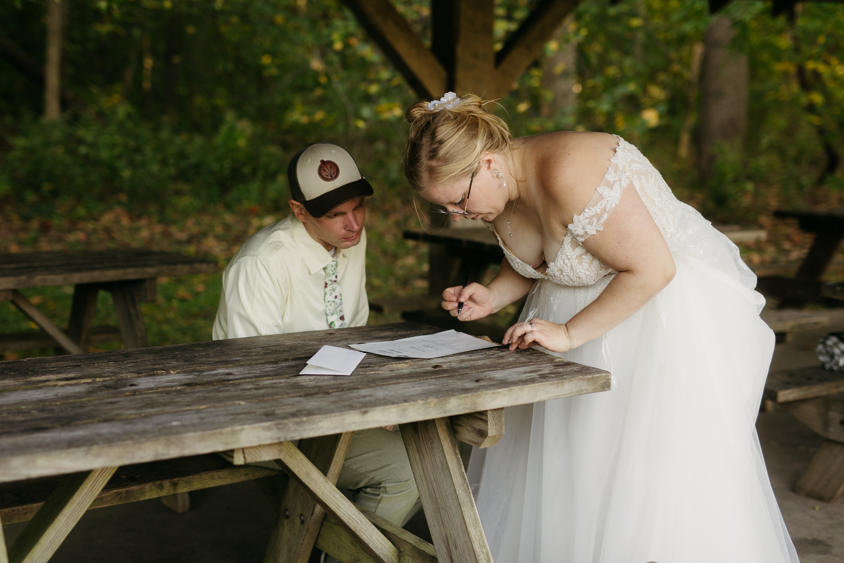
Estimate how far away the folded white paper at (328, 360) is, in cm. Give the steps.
Edges: (300, 373), (365, 354)
Real size ≈ 18.0 cm
Size in the image = √((365 - 300)² + (373 - 354)²) = 68 px
Focal length ≈ 690 px
Distance from the camera = focal length · real size / size in the image = 690 · 18.0 / 68 = 182.6 cm
